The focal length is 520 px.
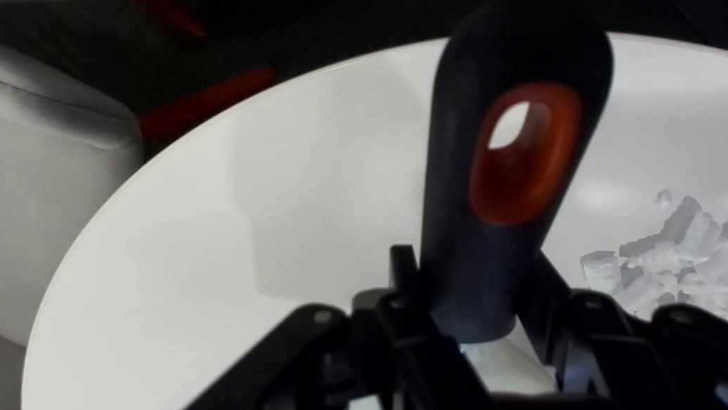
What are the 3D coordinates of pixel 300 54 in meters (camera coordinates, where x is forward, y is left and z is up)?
(1.125, 0.137, 0.324)

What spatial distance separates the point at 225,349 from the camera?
43.9cm

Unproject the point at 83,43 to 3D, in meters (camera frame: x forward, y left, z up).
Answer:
(1.170, 0.623, 0.360)

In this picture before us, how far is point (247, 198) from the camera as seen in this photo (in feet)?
1.263

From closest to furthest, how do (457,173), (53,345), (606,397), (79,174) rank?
(606,397)
(457,173)
(53,345)
(79,174)

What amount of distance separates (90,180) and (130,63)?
21.37 inches

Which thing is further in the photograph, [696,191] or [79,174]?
[79,174]

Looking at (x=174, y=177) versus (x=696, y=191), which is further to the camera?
(x=174, y=177)

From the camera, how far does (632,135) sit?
324 millimetres

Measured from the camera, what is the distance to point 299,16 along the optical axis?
1106 mm

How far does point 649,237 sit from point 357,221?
0.200 metres

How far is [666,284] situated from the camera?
35.4cm

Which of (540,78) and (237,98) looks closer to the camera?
(540,78)

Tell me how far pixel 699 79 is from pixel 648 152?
4.9 centimetres

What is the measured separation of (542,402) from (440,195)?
0.053 metres

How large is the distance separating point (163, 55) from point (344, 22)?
1.346 feet

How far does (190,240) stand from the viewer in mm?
405

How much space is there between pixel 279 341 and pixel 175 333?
37.0 cm

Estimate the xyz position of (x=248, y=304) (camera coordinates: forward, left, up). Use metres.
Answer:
(0.418, 0.094, -0.081)

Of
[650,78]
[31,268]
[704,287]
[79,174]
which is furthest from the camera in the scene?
[31,268]

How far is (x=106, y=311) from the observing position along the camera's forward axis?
0.441m

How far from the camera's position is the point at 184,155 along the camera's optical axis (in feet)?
1.243

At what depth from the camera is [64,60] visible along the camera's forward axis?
46.83 inches
